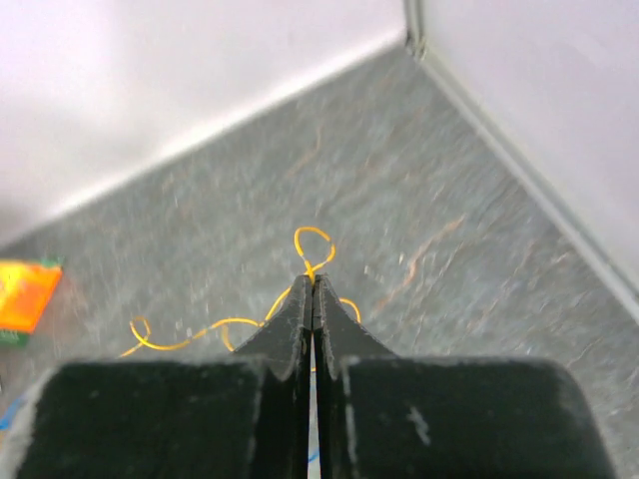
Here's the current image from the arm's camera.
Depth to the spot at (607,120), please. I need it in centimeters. It's about 38.2cm away.
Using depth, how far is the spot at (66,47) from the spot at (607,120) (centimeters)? That's roughly 69.8cm.
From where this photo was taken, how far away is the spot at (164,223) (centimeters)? Somewhere near 66.5cm.
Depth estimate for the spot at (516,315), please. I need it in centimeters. I'd estimate 43.8cm.
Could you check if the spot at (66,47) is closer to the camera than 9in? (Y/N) N.
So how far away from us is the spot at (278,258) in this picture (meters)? 0.565m.
